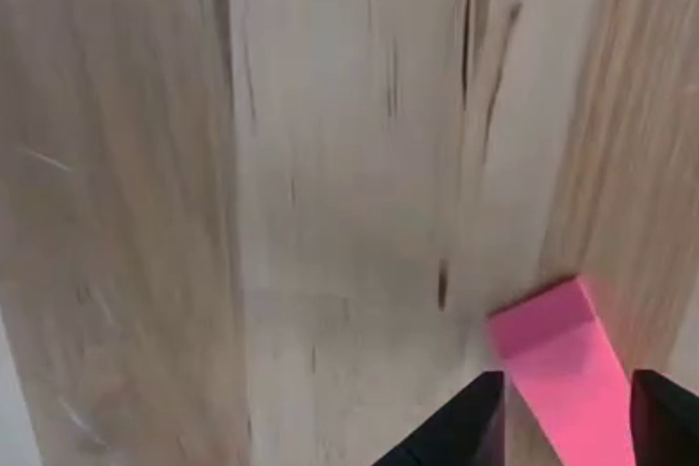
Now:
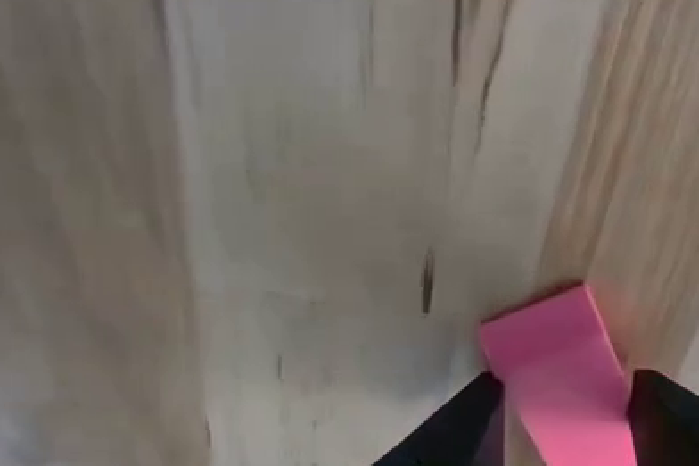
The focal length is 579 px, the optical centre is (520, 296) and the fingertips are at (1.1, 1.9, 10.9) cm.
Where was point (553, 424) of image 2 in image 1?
[557, 406]
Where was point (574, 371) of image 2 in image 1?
[573, 358]
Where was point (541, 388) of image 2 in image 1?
[544, 374]
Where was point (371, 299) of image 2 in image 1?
[394, 296]
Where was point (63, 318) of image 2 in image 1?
[130, 316]
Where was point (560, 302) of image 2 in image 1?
[558, 296]
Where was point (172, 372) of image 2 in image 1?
[220, 366]
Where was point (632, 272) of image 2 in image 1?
[620, 268]
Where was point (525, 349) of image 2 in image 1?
[528, 339]
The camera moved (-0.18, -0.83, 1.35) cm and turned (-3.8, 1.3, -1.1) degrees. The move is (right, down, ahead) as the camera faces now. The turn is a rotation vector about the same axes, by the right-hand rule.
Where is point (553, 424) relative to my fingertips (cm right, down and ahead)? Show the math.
In image 1: (557, 406)
Lens distortion: small
Without the rotation = (557, 406) rotated by (3.8, -1.3, 1.1) degrees = (542, 367)
Shift in y = 367 − 424 = -57 px
Pixels from centre = 367 − 296 = 71 px
Depth = (focal length × move down − pixels from centre × move ahead) ÷ shift = (579 × (-0.83) − 71 × 1.35) ÷ (-57) = (-480.57 − 95.85) ÷ (-57) = -576.42 ÷ (-57) = 10.1 cm
Right of the camera = (x − centre x) × depth ÷ focal length = (553 − 520) × 10.1 ÷ 579 = 0.6 cm
Down from the camera = (y − centre y) × depth ÷ focal length = (424 − 296) × 10.1 ÷ 579 = 2.2 cm
From the fingertips = (right, down, depth) − fingertips = (0.6, 2.2, 10.1) − (1.1, 1.9, 10.9) = (-0.5, 0.3, -0.8) cm
If I closed now, would that point be between the fingertips? yes
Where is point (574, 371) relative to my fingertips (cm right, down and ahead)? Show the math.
In image 1: (573, 358)
Lens distortion: small
Without the rotation = (573, 358) rotated by (3.8, -1.3, 1.1) degrees = (559, 320)
Shift in y = 320 − 371 = -51 px
Pixels from centre = 320 − 296 = 24 px
Depth = (focal length × move down − pixels from centre × move ahead) ÷ shift = (579 × (-0.83) − 24 × 1.35) ÷ (-51) = (-480.57 − 32.4) ÷ (-51) = -512.97 ÷ (-51) = 10.1 cm
Right of the camera = (x − centre x) × depth ÷ focal length = (574 − 520) × 10.1 ÷ 579 = 0.9 cm
Down from the camera = (y − centre y) × depth ÷ focal length = (371 − 296) × 10.1 ÷ 579 = 1.3 cm
From the fingertips = (right, down, depth) − fingertips = (0.9, 1.3, 10.1) − (1.1, 1.9, 10.9) = (-0.2, -0.6, -0.8) cm
If I closed now, would that point be between the fingertips? yes
